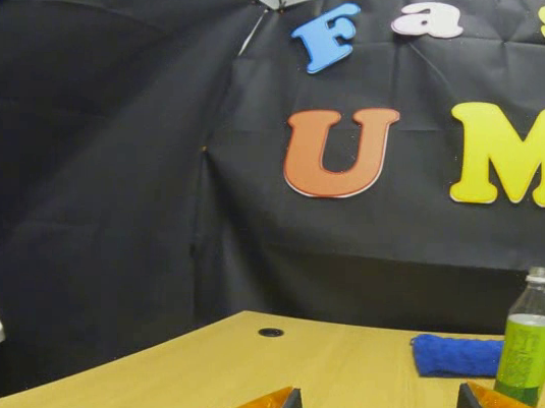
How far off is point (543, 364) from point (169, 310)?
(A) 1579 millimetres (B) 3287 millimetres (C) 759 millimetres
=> C
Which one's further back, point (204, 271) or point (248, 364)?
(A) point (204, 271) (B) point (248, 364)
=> A
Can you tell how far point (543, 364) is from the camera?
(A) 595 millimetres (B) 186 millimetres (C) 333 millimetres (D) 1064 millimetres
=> B
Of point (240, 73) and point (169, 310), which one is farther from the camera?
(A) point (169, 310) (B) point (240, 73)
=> B
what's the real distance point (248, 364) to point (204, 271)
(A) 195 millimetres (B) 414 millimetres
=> B
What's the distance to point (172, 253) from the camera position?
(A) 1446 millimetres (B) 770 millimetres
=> B
